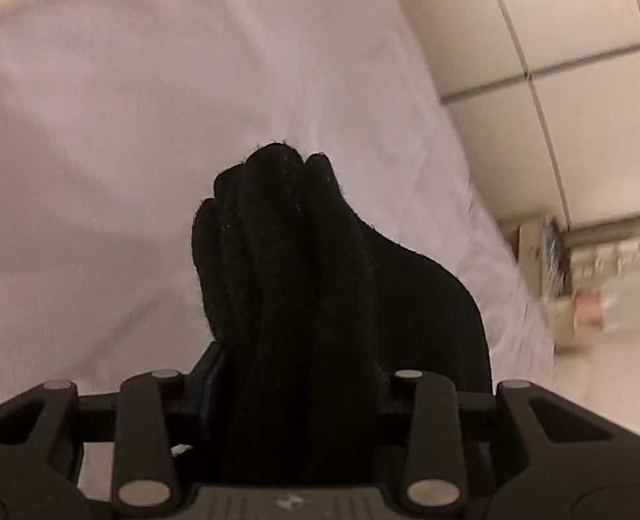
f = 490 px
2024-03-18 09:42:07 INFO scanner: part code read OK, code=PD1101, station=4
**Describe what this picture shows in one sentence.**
A gripper holds a black, glove-like fabric item above a pale, sheet-like surface, with a tiled floor and some blurry items off to the right.

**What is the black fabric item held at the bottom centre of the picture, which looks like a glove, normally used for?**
A glove is normally worn to keep a hand warm or protected.

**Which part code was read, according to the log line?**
The part code read was PD1101.

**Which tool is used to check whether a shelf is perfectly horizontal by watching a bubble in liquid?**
A spirit level

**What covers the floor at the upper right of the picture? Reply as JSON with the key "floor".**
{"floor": "tiles"}

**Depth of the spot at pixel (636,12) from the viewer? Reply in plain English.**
Around 1.742m.

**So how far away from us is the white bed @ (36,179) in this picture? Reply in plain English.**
It's roughly 0.353m from the lens.

